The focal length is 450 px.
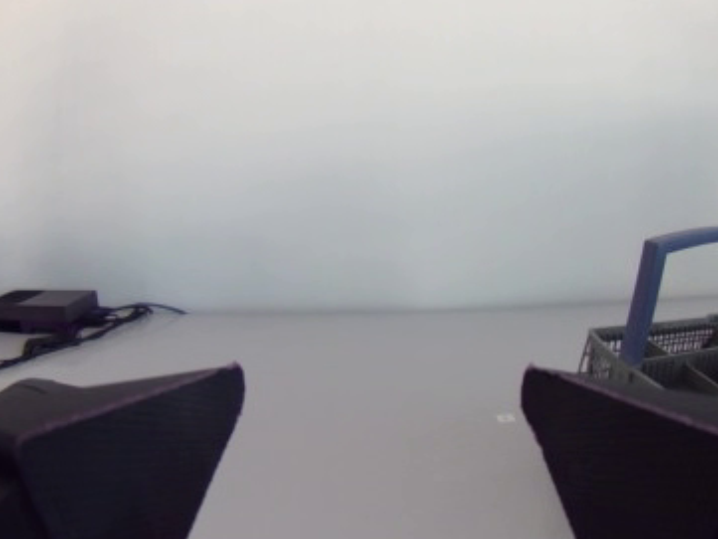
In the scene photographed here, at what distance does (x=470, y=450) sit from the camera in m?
0.385

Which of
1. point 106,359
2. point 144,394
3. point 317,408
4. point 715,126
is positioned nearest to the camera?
point 144,394

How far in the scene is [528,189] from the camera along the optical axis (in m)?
0.770

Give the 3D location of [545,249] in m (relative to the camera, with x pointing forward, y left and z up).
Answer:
(0.791, -0.348, 0.037)

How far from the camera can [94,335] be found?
671 millimetres

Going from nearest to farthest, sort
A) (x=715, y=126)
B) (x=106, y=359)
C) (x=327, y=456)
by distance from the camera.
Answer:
(x=327, y=456) < (x=106, y=359) < (x=715, y=126)

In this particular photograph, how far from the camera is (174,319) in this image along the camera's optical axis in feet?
2.580

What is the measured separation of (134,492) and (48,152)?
3.236 ft

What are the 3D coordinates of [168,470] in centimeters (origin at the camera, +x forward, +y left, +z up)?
(7.5, 3.7, -3.8)

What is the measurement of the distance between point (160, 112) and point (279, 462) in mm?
674

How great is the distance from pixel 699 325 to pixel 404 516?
319 mm

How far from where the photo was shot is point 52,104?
0.751 metres

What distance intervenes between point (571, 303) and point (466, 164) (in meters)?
0.342

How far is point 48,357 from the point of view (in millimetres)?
581

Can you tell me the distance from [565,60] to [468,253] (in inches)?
16.35

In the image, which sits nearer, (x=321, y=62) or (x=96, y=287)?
(x=321, y=62)

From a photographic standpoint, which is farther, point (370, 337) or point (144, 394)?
point (370, 337)

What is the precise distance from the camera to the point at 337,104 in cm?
74.8

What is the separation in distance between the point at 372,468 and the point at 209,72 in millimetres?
709

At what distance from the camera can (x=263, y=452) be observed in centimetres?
39.3

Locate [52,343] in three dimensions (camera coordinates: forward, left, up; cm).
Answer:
(61.7, 50.9, -12.2)

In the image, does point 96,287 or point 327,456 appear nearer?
point 327,456

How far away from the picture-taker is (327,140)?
0.762m
